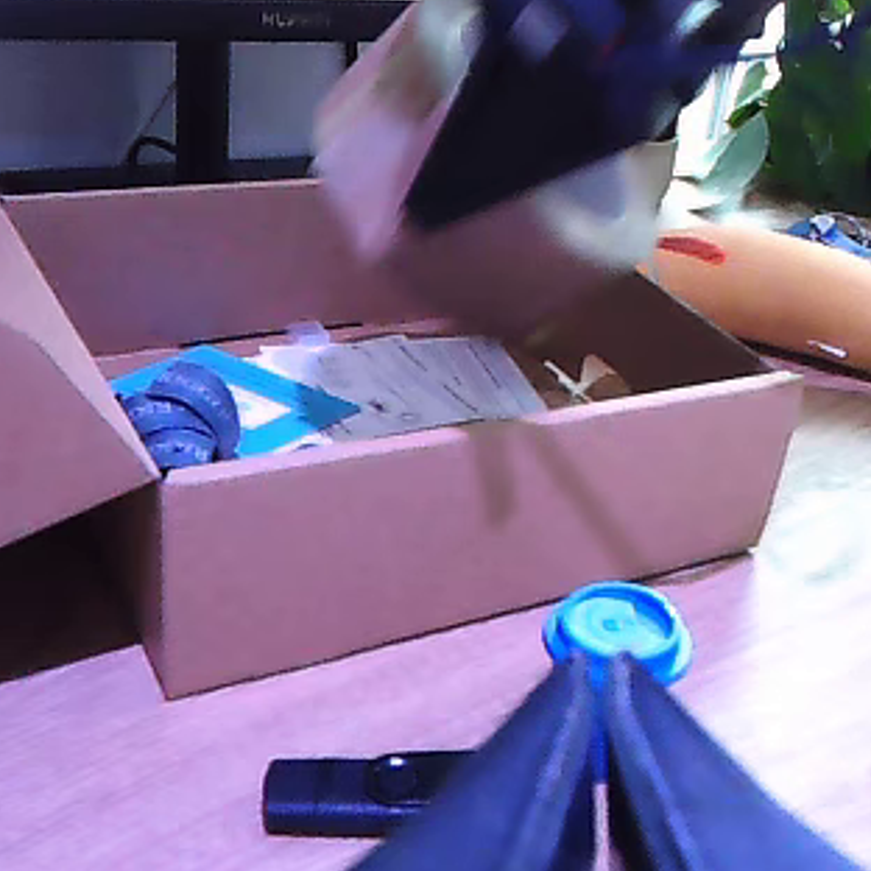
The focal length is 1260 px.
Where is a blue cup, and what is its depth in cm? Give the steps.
Location: (618, 626)
Opposite edges: (551, 612), (690, 643)
Apparent size = sqrt((690 - 551)^2 + (643 - 612)^2) = 142 px
Real size: about 3.5 cm
Depth = focal length * real size / apparent size = 1260 * 3.5 / 142 = 31.1 cm
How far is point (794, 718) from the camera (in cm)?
35.6
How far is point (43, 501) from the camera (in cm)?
28.6
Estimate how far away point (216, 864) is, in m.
0.28
